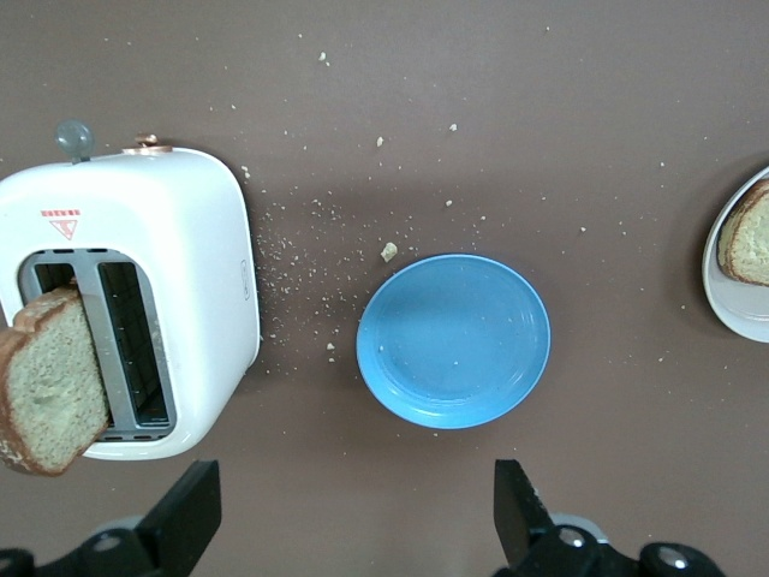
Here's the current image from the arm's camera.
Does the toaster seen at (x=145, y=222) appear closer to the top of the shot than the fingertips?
Yes.
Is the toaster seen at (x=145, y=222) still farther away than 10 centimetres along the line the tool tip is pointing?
Yes.
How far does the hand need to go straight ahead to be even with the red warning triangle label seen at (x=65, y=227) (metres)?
0.134 metres.
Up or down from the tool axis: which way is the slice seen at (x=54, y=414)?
Down.
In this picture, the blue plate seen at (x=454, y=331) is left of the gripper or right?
Right.
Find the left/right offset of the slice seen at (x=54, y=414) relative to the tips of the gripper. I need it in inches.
Left by 8.0 inches.
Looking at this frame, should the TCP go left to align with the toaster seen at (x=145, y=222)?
Yes.
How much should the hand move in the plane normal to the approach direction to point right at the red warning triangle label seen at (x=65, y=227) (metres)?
Left by 0.193 metres, up by 0.092 metres.
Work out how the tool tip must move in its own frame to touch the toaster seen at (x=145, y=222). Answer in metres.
Left by 0.144 metres, up by 0.095 metres, forward by 0.138 metres.
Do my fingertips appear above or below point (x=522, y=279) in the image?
Below.
